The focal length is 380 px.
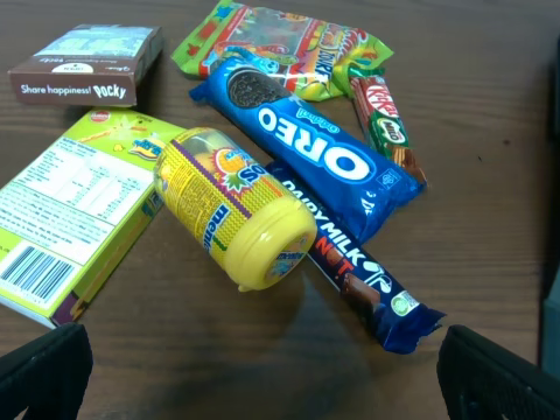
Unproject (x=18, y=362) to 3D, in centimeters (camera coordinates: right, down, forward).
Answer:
(-4.9, 2.9, 6.8)

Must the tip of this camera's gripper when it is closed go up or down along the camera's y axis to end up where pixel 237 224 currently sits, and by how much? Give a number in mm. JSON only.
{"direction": "up", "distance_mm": 27}

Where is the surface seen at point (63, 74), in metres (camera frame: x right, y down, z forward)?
(-0.139, -0.087, 0.236)

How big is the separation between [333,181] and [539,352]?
150 millimetres

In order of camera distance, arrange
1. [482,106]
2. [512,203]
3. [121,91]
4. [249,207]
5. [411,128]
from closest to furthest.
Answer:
[249,207] → [121,91] → [512,203] → [411,128] → [482,106]

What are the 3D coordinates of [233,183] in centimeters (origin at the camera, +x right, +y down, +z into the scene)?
(-2.4, -1.3, 19.5)

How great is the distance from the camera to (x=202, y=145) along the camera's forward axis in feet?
0.691

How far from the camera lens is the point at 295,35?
352 millimetres

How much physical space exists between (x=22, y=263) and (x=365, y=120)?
0.251m

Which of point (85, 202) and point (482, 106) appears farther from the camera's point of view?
point (482, 106)

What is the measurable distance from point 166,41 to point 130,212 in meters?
0.233

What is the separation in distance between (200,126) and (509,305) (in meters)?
0.247

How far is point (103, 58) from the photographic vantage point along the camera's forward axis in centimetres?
24.8

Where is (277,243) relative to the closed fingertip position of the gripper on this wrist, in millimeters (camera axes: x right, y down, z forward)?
(4, -18, 89)

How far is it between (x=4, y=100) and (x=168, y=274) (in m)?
0.219

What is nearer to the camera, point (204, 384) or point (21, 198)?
point (204, 384)

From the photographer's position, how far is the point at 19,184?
21.6cm

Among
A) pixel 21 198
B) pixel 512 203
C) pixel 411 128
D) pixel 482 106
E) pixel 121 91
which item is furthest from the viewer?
pixel 482 106

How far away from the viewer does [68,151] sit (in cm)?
23.7

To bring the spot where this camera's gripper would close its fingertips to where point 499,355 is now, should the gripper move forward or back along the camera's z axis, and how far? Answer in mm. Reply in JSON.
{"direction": "back", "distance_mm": 18}

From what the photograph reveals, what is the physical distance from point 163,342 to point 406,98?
0.950ft

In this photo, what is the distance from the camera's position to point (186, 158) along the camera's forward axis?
0.677 ft

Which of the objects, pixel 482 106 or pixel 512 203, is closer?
pixel 512 203

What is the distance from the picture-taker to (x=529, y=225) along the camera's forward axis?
272 mm

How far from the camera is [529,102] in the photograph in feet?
1.197

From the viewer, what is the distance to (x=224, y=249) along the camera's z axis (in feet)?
0.613

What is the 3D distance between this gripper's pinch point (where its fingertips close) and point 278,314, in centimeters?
12.2
